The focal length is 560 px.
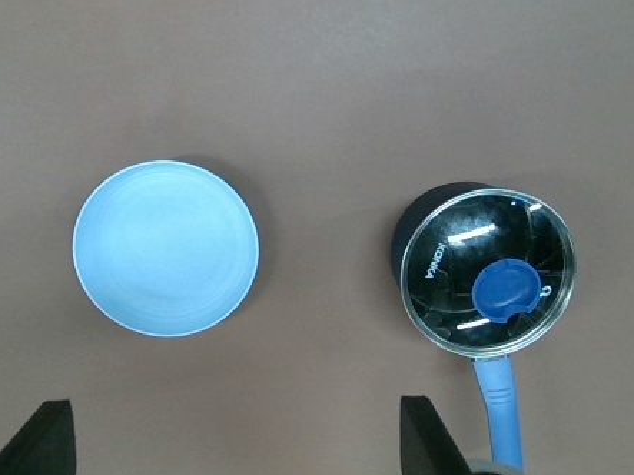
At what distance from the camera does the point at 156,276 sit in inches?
24.10

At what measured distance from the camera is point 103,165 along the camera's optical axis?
583mm

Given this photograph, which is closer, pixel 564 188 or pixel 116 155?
pixel 116 155

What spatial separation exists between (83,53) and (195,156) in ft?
0.519

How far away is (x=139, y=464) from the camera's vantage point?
674mm

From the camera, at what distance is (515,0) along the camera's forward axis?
0.567 metres

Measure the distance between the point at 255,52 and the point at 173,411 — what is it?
42.5 centimetres

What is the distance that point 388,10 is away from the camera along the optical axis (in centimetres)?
56.2

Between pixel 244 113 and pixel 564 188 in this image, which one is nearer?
pixel 244 113

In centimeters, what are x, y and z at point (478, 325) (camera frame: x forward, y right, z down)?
(55.9, 15.7, 8.5)

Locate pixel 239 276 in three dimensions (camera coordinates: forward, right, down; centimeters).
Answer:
(61.1, -8.6, 4.3)

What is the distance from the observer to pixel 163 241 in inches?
23.76

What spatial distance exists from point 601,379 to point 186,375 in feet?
1.596

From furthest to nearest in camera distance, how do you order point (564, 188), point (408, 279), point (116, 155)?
1. point (564, 188)
2. point (116, 155)
3. point (408, 279)

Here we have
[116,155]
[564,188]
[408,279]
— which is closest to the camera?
[408,279]

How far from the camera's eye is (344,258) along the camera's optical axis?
2.052ft

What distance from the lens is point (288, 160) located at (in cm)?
59.5

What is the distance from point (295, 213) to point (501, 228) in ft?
0.694

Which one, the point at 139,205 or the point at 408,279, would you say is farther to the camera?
the point at 139,205

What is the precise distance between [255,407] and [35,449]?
22.11 inches

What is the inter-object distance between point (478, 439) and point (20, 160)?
0.621 meters

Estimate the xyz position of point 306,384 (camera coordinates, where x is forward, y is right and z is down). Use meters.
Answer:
(0.661, -0.013, 0.171)

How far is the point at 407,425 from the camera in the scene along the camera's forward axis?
14.5cm
